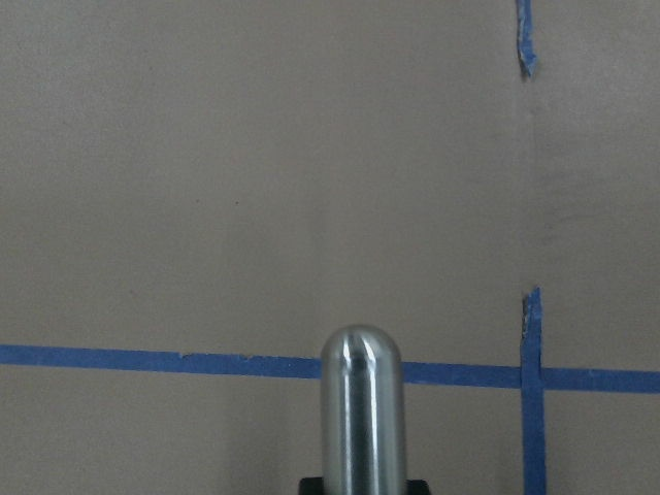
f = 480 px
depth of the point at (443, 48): 9.7in
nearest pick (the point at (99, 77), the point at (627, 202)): The point at (627, 202)
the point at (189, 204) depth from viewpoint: 9.8in
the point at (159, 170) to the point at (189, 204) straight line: 1.0in
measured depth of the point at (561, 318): 8.7in
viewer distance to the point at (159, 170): 10.0in
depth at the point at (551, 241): 8.9in
